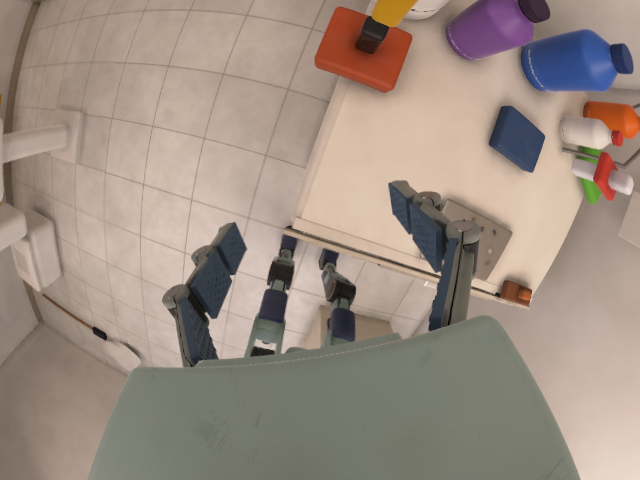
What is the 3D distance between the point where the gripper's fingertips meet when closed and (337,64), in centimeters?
31.7

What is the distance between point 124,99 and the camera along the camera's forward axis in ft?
3.484

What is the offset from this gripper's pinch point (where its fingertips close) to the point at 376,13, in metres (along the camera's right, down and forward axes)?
(0.058, -0.205, 0.003)

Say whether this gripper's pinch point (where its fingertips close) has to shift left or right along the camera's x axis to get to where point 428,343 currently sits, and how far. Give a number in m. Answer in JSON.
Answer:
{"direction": "right", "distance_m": 0.024}

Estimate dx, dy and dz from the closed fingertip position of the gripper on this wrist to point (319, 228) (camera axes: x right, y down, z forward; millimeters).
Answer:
(3, -12, 330)

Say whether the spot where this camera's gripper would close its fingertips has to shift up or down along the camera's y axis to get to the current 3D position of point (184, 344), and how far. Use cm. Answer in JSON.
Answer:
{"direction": "down", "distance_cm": 5.0}

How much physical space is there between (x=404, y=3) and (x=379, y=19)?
1.98 inches

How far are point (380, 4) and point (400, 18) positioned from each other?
25 millimetres

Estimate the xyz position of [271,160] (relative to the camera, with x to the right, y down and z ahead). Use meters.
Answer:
(-0.249, -0.409, 1.260)

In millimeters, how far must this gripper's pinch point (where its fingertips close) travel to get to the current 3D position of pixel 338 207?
322

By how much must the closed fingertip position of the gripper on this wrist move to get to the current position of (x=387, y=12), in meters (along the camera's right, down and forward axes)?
(0.066, -0.197, -0.007)

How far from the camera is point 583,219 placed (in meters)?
0.666

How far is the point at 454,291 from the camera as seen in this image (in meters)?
0.073

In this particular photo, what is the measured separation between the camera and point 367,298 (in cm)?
160.9

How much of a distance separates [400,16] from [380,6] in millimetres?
21

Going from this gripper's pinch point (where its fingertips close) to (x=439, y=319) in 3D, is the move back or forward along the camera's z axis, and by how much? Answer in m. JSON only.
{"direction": "back", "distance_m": 0.104}

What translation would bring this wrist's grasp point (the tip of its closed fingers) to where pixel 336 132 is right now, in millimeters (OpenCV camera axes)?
(34, -181, 259)

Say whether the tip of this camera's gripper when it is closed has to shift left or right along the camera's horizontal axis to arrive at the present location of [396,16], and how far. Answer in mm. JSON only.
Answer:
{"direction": "right", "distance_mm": 75}

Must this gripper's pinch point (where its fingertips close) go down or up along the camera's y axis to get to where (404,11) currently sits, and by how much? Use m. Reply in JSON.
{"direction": "up", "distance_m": 0.189}

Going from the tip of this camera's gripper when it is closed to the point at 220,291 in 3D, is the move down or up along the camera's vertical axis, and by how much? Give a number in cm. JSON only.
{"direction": "down", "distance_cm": 4.0}
